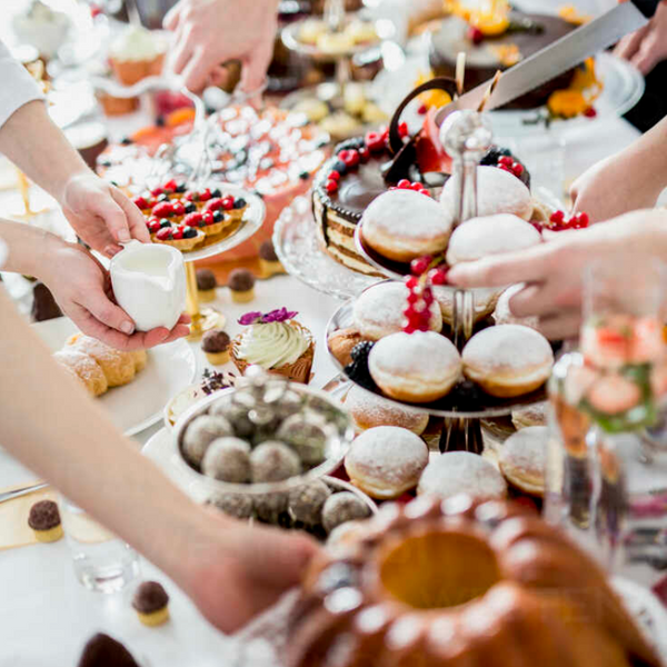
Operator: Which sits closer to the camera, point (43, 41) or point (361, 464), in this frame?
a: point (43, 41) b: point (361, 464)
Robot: b
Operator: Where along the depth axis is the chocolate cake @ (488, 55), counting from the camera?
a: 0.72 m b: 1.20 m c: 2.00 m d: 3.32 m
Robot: c
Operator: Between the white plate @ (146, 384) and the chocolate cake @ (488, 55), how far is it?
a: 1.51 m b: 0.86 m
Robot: b
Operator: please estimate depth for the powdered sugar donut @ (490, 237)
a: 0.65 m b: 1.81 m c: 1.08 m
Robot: c
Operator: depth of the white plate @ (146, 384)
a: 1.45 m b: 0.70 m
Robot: a
